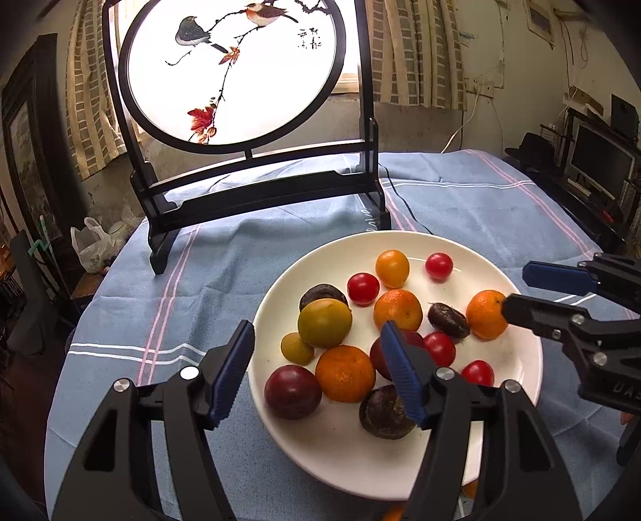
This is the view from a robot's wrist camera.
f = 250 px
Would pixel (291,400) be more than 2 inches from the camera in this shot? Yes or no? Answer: Yes
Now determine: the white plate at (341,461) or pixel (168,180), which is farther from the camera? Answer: pixel (168,180)
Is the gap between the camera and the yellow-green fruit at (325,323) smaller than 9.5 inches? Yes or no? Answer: Yes
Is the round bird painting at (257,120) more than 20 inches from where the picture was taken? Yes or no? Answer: No
